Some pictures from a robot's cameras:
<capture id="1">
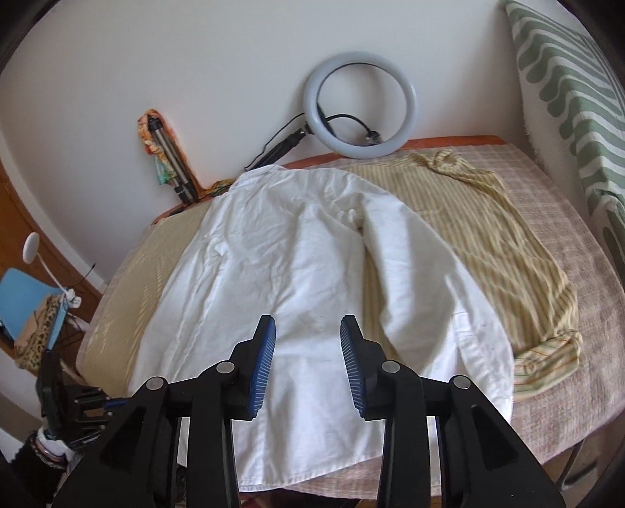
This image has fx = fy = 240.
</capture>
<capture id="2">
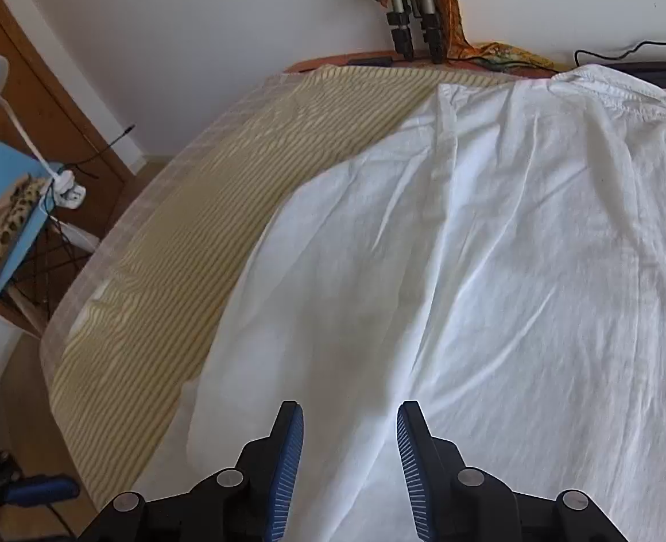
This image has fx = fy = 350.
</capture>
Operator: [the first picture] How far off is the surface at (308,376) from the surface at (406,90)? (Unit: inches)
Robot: 20.0
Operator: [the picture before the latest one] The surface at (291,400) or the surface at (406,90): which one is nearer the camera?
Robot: surface at (291,400)
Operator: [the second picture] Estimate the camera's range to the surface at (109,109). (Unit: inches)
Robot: 47.3
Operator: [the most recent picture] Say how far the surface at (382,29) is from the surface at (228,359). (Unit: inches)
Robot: 19.8
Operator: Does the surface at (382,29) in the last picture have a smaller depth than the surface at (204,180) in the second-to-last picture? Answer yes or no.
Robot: Yes
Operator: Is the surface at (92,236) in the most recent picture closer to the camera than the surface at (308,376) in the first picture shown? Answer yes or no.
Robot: No
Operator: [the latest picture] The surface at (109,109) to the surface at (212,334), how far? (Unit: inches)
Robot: 60.2
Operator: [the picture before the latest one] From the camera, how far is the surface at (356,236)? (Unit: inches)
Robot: 12.0
